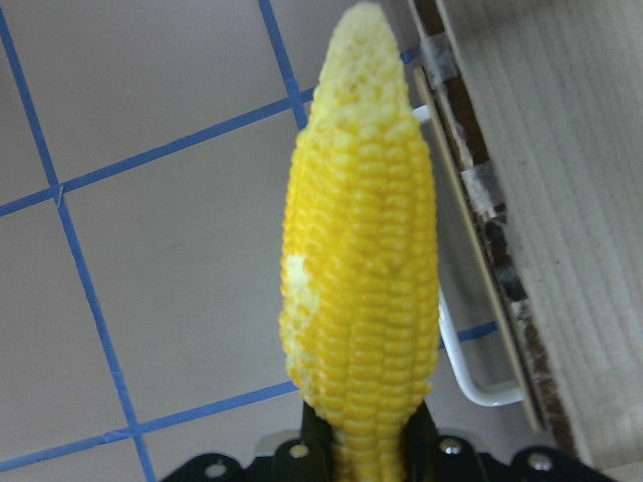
Can you measure the surface at (79,43) to the surface at (64,293)?
Options: 809 millimetres | 236 millimetres | 437 millimetres
236 millimetres
Kindly provide the distance between the surface at (145,121) and the surface at (282,137).
Options: 507 millimetres | 130 millimetres | 257 millimetres
130 millimetres
Distance from camera to the surface at (79,43): does it exceed 200 millimetres?
Options: Yes | No
Yes
Compute the depth of the surface at (145,121) in camera coordinates.
Options: 428 millimetres | 294 millimetres
428 millimetres
The surface at (577,392) is how far from the surface at (282,217)?
Options: 260 millimetres | 549 millimetres | 378 millimetres
260 millimetres
